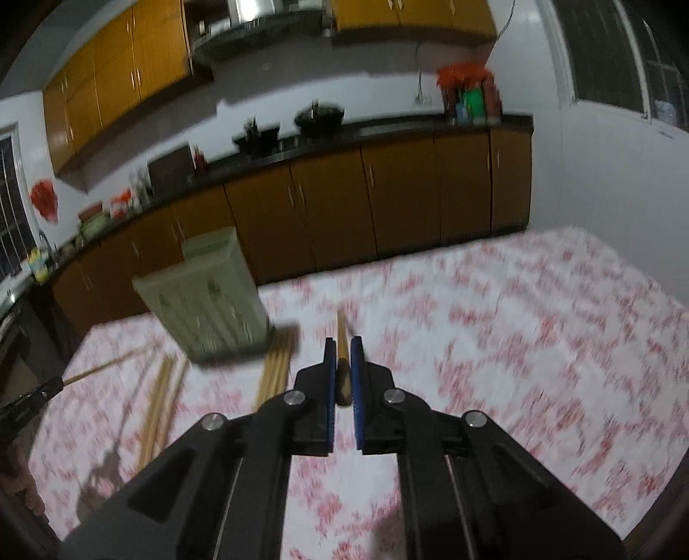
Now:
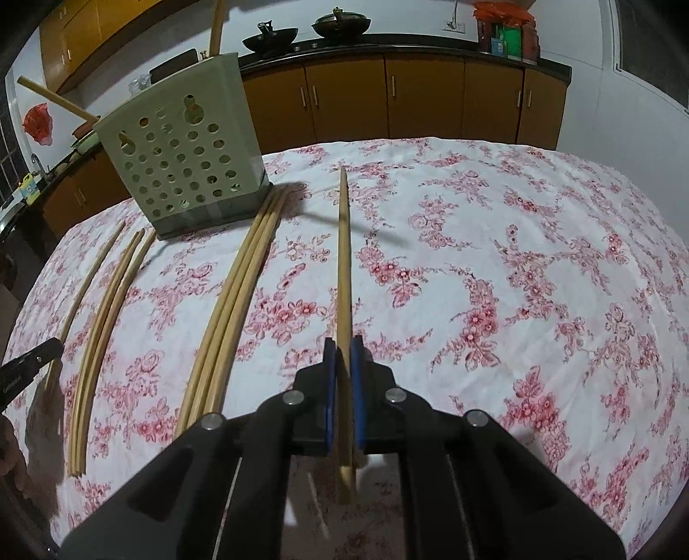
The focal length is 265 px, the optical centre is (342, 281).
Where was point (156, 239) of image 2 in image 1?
[190, 364]
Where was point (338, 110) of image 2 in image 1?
[324, 205]
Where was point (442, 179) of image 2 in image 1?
[400, 307]
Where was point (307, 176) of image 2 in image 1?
[299, 316]
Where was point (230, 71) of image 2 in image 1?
[234, 256]
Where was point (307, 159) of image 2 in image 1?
[298, 297]
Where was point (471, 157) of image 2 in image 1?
[427, 275]
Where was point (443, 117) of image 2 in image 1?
[421, 198]
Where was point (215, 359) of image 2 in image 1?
hidden
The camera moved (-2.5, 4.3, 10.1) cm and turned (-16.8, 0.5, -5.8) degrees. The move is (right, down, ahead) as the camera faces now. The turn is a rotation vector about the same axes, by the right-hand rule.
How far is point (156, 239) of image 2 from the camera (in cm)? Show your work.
In image 1: (190, 364)
Lens distortion: too large to triangulate
Depth ≈ 22.6 cm
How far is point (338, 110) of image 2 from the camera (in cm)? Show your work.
In image 1: (324, 205)
Lens distortion: too large to triangulate
Depth ≈ 109.8 cm
